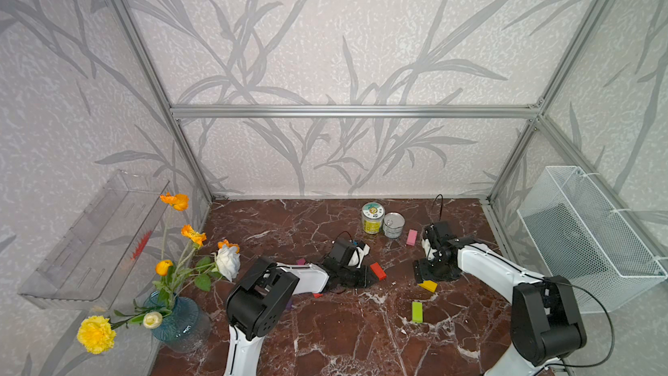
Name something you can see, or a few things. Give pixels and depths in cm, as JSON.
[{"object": "flower bouquet in glass vase", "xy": [176, 324], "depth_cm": 78.9}, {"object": "yellow green labelled tin can", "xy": [372, 212], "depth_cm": 107.2}, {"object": "silver tin can", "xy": [393, 221], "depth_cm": 107.7}]
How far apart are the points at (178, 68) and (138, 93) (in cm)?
13.3
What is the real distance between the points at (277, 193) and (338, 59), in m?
0.58
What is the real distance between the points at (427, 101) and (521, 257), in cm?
66.5
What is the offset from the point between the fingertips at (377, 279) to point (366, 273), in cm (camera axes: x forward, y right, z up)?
-9.2, -4.5, 3.6
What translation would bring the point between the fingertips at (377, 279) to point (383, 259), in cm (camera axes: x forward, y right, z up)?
9.1, 3.2, 5.5
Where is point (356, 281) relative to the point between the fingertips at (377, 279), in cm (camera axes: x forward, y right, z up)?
-8.7, -7.4, 1.2
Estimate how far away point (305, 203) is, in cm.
121.5
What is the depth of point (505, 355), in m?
0.58
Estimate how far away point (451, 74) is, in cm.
89.9
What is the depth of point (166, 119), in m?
0.96
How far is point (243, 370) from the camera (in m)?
0.60
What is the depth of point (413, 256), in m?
1.05
